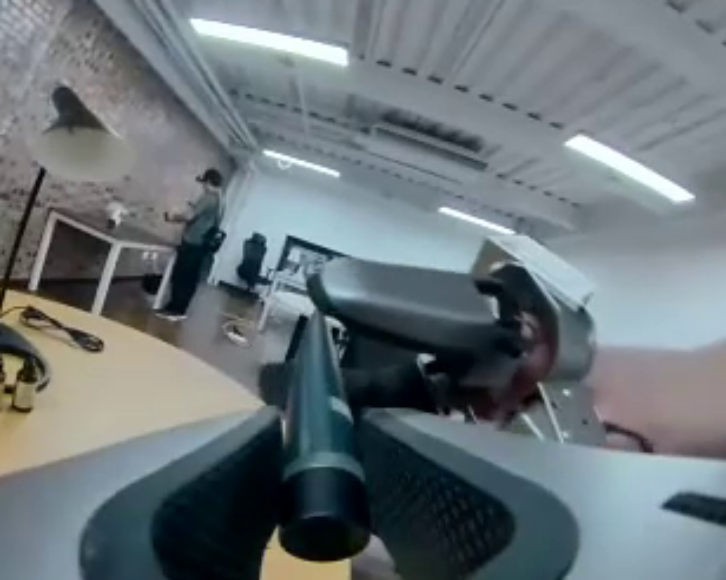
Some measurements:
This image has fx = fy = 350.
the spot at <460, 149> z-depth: 3.9 m.
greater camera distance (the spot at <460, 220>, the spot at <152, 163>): The spot at <460, 220>.
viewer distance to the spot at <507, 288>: 0.2 m.
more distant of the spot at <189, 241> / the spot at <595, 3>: The spot at <189, 241>.
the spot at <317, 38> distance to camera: 1.9 m.
